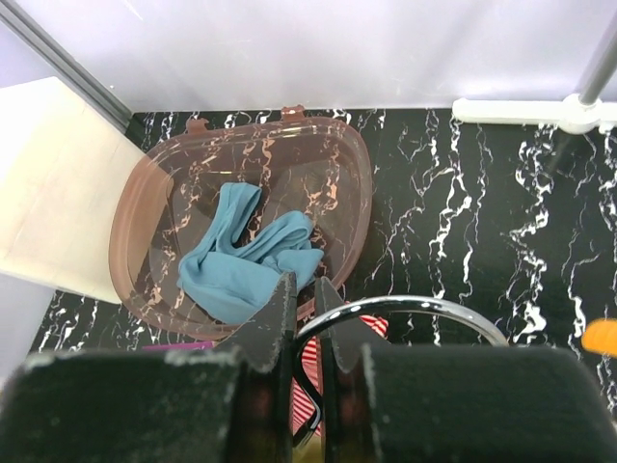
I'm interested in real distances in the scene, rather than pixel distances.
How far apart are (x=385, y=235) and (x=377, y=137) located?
194 millimetres

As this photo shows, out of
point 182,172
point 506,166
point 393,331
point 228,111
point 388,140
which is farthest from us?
point 228,111

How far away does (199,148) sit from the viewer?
2.269 feet

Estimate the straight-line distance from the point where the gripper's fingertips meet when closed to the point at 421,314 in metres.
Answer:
0.44

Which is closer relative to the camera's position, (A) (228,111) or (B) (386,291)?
(B) (386,291)

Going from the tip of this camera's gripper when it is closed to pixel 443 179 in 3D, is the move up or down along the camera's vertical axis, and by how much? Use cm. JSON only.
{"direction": "up", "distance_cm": 11.0}

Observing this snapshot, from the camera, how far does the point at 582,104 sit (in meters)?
0.56

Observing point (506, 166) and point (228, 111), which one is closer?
point (506, 166)

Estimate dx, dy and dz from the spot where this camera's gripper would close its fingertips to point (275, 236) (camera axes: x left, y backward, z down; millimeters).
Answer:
(58, -463, -17)

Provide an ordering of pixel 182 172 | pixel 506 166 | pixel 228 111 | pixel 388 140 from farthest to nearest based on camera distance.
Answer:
pixel 228 111 > pixel 182 172 > pixel 388 140 > pixel 506 166

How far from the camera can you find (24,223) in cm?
50.1

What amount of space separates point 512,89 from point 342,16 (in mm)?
297

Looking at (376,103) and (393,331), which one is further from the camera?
(376,103)

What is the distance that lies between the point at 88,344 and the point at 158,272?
0.586ft

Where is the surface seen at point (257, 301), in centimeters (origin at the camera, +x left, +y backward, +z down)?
(7.7, -53.7, 9.3)

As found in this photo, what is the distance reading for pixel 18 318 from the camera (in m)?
0.70

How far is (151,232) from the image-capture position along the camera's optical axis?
711mm

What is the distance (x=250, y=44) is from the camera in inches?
24.57

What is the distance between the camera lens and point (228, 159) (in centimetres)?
75.5

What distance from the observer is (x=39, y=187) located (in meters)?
0.51

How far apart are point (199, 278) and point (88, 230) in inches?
7.43

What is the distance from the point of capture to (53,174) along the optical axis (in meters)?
0.53

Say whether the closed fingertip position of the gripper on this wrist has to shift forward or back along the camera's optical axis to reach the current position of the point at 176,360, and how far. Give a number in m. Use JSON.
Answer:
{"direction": "back", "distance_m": 0.115}

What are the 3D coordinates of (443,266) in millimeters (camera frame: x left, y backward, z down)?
(-196, -562, 46)

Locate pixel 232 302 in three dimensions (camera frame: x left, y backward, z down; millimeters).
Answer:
(115, -546, 96)

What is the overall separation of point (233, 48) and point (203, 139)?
16.2 cm

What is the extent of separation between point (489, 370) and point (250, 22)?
0.66 metres
